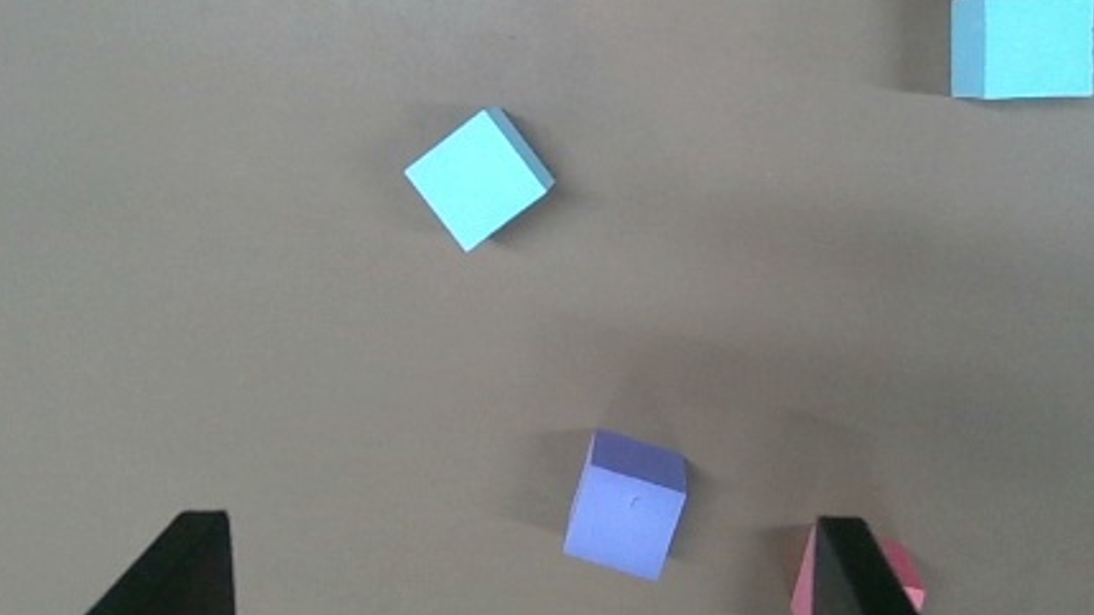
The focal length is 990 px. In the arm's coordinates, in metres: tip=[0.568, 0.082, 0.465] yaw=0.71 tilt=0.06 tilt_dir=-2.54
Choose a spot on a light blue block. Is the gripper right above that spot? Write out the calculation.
Light blue block: pixel (483, 174)
Spot straight below the gripper: (613, 237)
Gap right in the picture ≈ -0.072 m
Gap up in the picture ≈ 0.043 m
Picture right, in the arm's axes = (cos(yaw), sin(yaw)) = (cos(0.71), sin(0.71)) = (0.758, 0.652)
Picture up, in the arm's axes = (-sin(yaw), cos(yaw)) = (-0.652, 0.758)
Move = gap right × picture right + gap up × picture up = -0.072 × (0.758, 0.652) + 0.043 × (-0.652, 0.758) = (-0.083, -0.014) m
New position = tip + move = (0.568, 0.082) + (-0.083, -0.014) = (0.485, 0.068) m
Distance to move = √((-0.083)² + (-0.014)²) = 0.084 m
Lined up (within 0.02 m)? 0.084 ≥ 0.02, so no
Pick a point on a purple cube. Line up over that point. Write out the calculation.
Purple cube: pixel (636, 483)
Spot straight below the gripper: (613, 237)
Gap right in the picture ≈ 0.013 m
Gap up in the picture ≈ -0.143 m
Picture right, in the arm's axes = (cos(yaw), sin(yaw)) = (cos(0.71), sin(0.71)) = (0.758, 0.652)
Picture up, in the arm's axes = (-sin(yaw), cos(yaw)) = (-0.652, 0.758)
Move = gap right × picture right + gap up × picture up = 0.013 × (0.758, 0.652) + (-0.143) × (-0.652, 0.758) = (0.103, -0.100) m
New position = tip + move = (0.568, 0.082) + (0.103, -0.100) = (0.671, -0.018) m
Distance to move = √(0.103² + (-0.100)²) = 0.144 m
Already lined up (within 0.02 m)? 0.144 ≥ 0.02, so no
